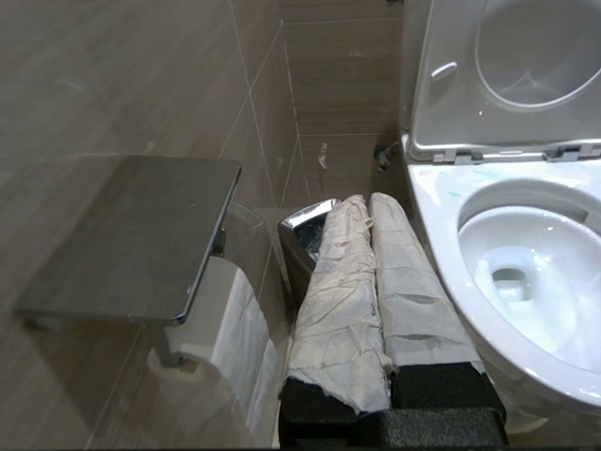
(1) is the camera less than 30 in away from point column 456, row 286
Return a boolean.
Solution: true
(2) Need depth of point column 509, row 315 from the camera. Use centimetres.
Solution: 74.2 cm from the camera.
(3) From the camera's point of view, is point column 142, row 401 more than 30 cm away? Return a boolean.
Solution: true
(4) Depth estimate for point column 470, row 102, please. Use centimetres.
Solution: About 70.4 cm from the camera.
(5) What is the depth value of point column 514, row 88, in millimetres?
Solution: Depth: 686 mm.
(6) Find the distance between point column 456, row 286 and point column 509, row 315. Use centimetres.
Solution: It comes to 24.0 cm.
